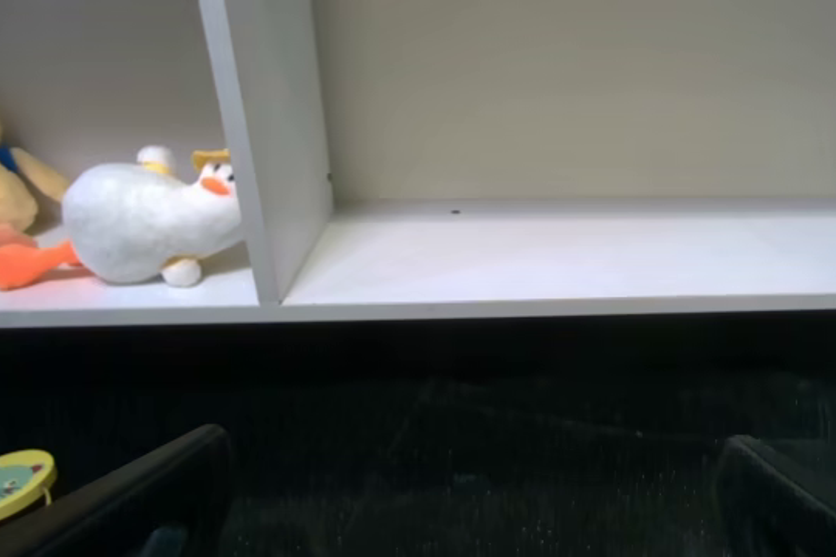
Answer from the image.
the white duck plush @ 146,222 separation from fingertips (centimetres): 29.6
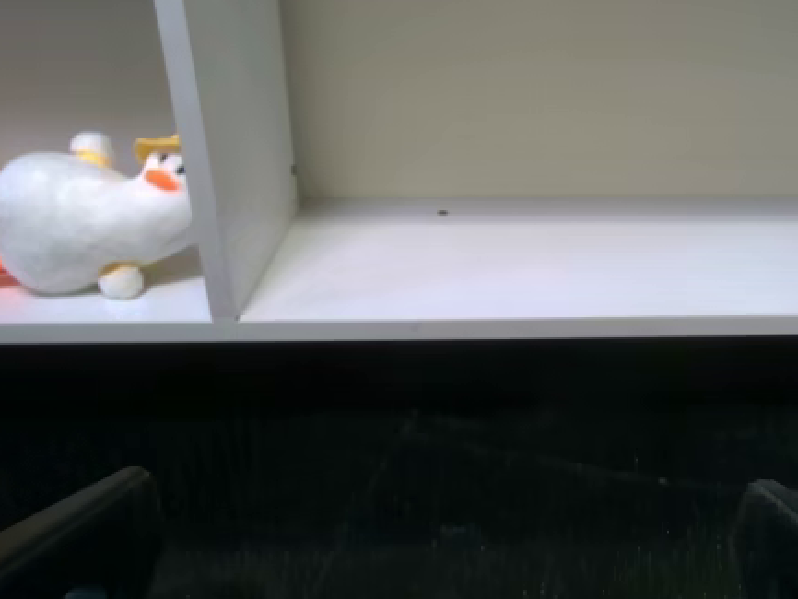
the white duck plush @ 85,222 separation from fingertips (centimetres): 29.0
